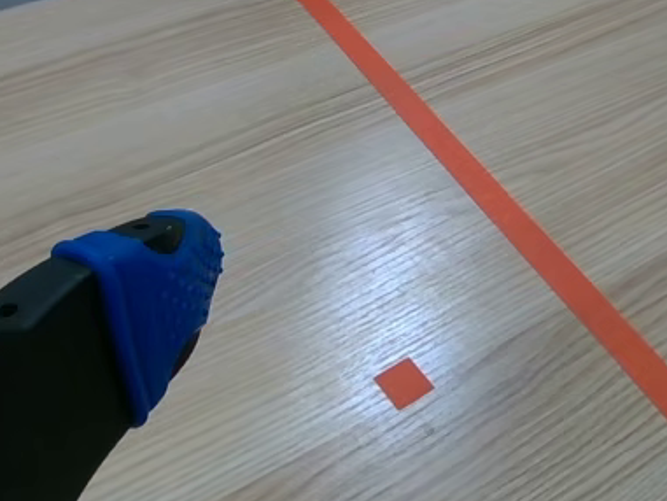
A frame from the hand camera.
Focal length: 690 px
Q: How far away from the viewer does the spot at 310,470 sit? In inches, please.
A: about 11.6 in
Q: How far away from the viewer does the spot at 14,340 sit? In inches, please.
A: about 3.2 in
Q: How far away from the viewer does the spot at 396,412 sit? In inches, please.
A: about 12.1 in
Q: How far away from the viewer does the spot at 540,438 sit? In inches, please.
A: about 11.6 in
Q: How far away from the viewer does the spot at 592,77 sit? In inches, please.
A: about 17.2 in
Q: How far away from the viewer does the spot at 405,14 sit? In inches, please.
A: about 19.2 in
